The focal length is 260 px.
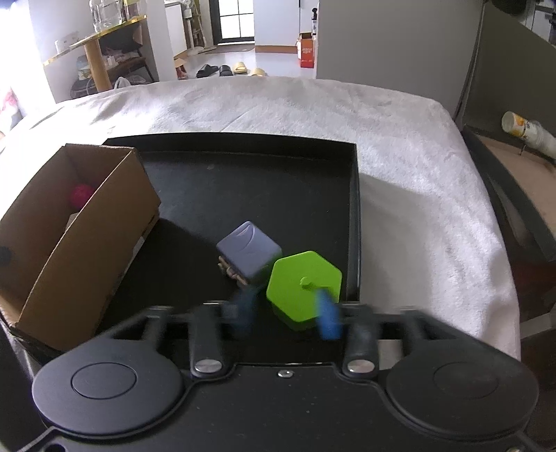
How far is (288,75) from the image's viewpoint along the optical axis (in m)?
1.88

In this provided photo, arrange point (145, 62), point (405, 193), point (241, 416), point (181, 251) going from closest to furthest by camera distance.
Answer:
point (241, 416) < point (181, 251) < point (405, 193) < point (145, 62)

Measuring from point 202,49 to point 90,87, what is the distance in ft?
6.88

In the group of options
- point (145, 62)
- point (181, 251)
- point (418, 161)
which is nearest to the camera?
point (181, 251)

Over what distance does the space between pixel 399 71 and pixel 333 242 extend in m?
1.52

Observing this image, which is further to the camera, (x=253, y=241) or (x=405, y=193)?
(x=405, y=193)

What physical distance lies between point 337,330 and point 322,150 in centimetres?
28.9

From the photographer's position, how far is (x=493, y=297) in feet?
0.67

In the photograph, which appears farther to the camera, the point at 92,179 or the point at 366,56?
the point at 366,56

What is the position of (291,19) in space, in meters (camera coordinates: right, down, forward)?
(0.067, -2.170, 2.026)

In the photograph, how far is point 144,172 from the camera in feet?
0.78

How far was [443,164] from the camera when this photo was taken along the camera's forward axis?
0.35m

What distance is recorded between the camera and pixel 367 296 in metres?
0.23

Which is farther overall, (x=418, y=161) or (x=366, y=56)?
(x=366, y=56)

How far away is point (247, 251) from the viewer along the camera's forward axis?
8.51 inches

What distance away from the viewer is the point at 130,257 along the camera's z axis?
0.790 feet

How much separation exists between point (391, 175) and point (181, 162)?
309 millimetres

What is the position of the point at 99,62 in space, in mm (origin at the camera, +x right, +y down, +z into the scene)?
(-886, -793, 791)

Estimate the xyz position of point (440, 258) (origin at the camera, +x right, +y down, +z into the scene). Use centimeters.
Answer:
(17.0, 3.3, 24.6)

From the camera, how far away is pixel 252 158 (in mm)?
357

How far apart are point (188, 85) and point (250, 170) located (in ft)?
1.55

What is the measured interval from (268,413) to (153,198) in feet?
0.89

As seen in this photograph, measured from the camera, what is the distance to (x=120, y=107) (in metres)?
0.59
